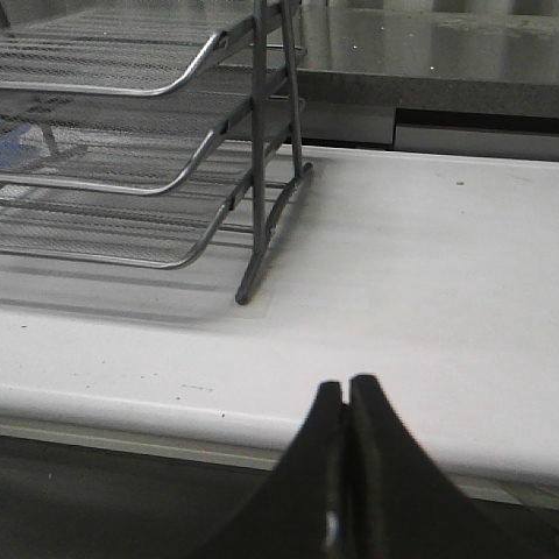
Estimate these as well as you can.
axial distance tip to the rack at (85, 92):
273 millimeters
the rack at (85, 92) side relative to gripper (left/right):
Left
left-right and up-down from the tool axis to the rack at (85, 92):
164 millimeters to the left, then 46 millimeters up
